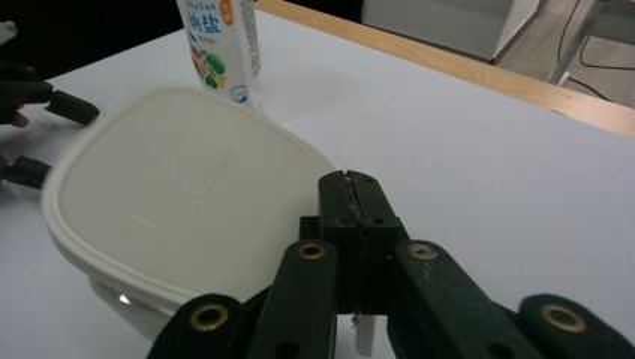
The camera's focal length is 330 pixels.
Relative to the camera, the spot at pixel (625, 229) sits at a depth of 24.0 cm.
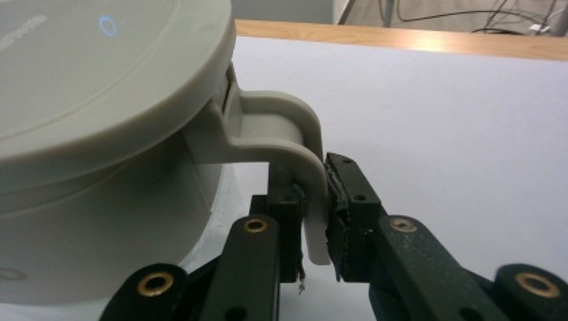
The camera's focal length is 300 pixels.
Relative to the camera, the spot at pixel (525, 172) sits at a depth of 19.0 cm.
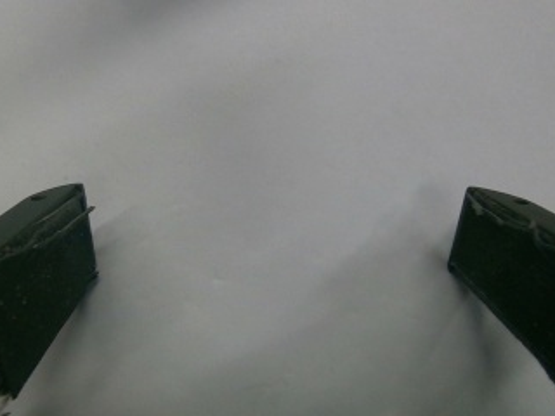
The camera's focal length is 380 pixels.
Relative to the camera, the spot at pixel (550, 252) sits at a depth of 6.6 cm.
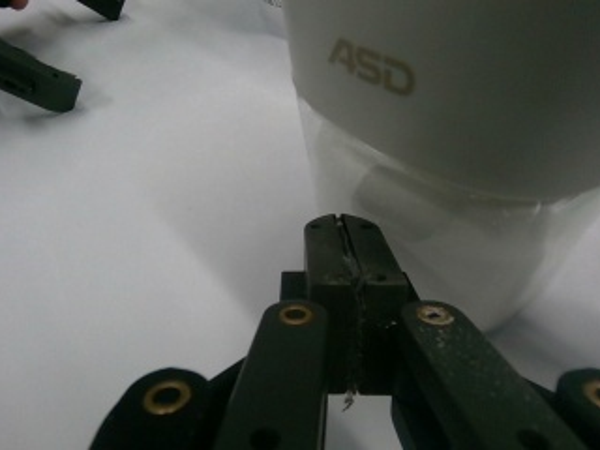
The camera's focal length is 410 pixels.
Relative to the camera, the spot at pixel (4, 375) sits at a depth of 13.7 cm.
